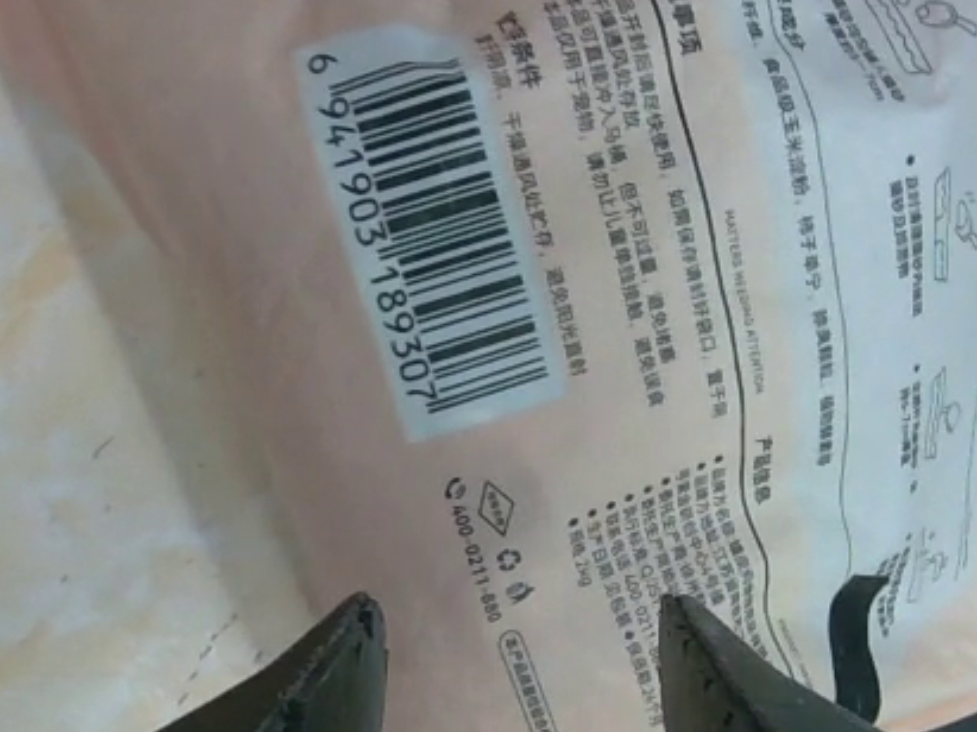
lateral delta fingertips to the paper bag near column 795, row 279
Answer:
right: 53 millimeters
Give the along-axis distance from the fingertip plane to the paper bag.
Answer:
69 millimeters
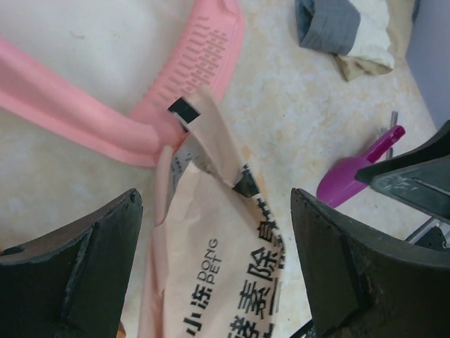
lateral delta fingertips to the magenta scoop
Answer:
right: 200 millimeters
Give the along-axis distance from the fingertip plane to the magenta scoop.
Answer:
193 millimeters
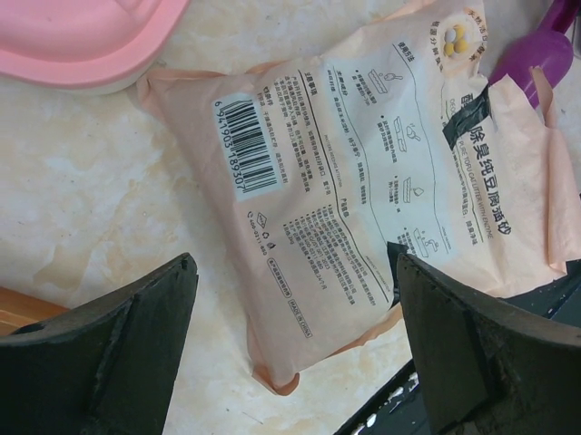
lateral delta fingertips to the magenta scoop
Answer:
right: 234 millimeters
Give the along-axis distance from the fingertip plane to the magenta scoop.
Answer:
258 millimeters
